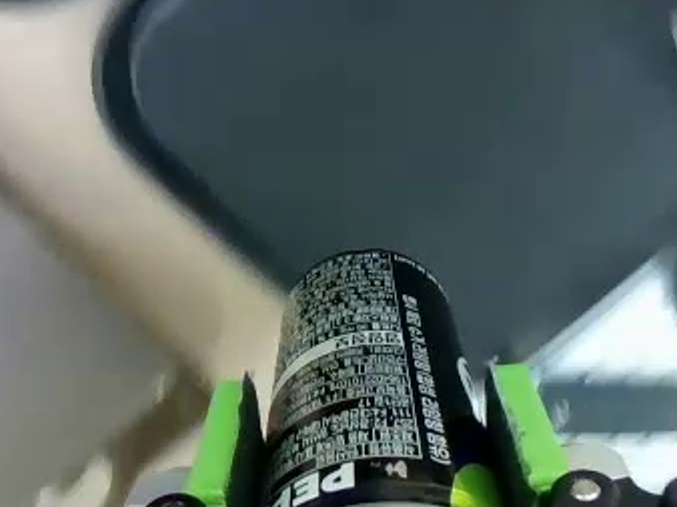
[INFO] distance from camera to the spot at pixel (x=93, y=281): 33 cm
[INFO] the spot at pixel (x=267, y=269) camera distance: 34 cm
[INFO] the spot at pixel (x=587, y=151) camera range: 32 cm
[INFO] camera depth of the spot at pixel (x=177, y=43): 29 cm
